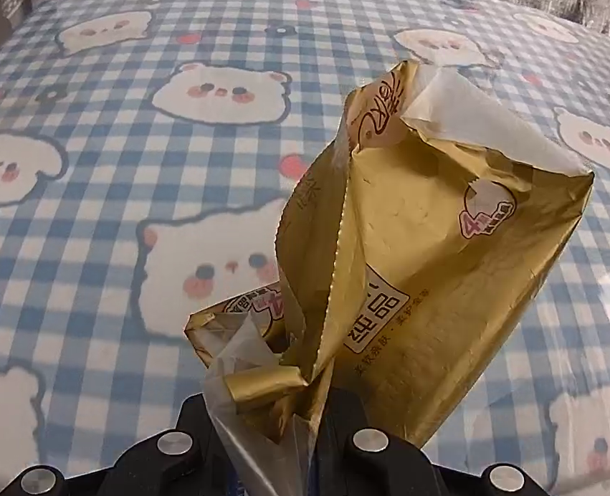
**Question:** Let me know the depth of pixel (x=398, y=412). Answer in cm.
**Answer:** I'd estimate 11.5 cm.

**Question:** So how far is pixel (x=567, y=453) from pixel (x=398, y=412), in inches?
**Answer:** Roughly 5.4 in in a straight line.

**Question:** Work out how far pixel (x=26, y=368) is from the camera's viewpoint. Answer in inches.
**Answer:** It's about 6.9 in away.

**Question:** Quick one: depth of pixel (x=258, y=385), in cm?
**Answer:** 8.0 cm from the camera.

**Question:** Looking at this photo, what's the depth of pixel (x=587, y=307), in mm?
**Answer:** 230 mm, roughly.

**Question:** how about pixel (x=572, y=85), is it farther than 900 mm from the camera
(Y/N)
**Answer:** N.

